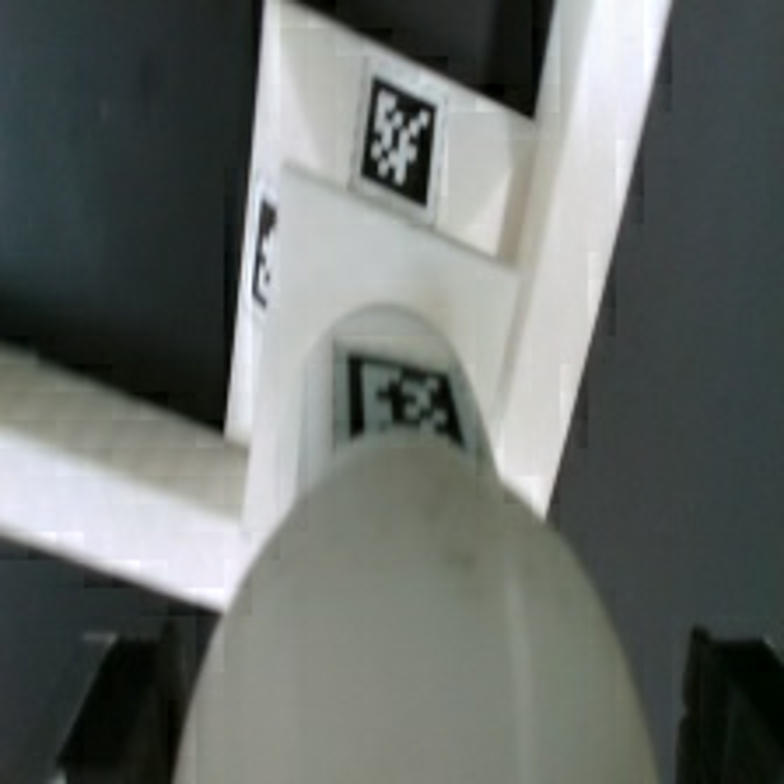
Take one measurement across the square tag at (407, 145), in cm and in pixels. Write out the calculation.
Physical size ≈ 2.5 cm
Endpoints: (357, 139), (440, 150)
Size in pixels = √((440 − 357)² + (150 − 139)²) = 84 px
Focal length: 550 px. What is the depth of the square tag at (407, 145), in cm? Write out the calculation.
Depth = focal length × physical size / size in pixels = 550 × 2.5 / 84 = 16.4 cm
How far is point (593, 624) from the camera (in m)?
0.063
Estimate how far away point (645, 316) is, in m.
0.200
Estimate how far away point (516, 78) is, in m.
0.180
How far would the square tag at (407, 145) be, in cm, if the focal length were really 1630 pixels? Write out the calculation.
Depth = focal length × physical size / size in pixels = 1630 × 2.5 / 84 = 48.5 cm
